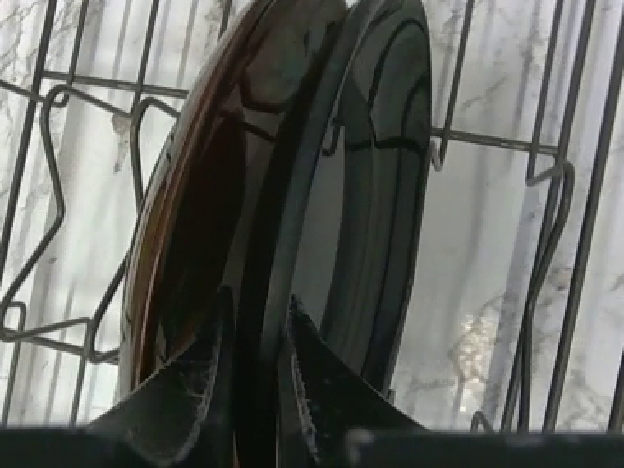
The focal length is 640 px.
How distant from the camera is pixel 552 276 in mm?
251

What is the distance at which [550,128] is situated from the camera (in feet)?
0.827

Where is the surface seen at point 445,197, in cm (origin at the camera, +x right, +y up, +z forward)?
(5.2, 1.4, 25.6)

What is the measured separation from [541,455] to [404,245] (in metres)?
0.188

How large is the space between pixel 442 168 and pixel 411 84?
6.6 cm

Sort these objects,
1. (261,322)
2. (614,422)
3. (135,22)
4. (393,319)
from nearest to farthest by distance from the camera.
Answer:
(261,322), (393,319), (614,422), (135,22)

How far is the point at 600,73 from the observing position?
250 millimetres

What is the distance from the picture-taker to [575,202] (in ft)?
0.822

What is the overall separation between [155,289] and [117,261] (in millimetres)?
163

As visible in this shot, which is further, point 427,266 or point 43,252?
point 43,252

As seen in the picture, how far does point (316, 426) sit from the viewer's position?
77mm

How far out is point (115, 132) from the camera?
0.275 meters

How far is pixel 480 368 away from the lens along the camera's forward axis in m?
0.254

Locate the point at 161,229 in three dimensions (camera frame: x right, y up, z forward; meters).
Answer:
(-0.029, 0.001, 0.120)

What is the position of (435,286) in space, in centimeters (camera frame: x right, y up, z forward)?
(4.8, -2.1, 25.7)

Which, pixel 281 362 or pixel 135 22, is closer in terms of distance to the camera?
pixel 281 362

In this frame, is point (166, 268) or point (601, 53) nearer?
point (166, 268)

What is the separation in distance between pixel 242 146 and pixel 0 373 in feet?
0.691

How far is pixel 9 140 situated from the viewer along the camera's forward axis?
0.281 metres

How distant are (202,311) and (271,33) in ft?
0.203

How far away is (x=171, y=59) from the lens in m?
0.272

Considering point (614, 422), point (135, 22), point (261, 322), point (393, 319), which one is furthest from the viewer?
point (135, 22)

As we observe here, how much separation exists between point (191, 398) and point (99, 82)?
0.731 ft
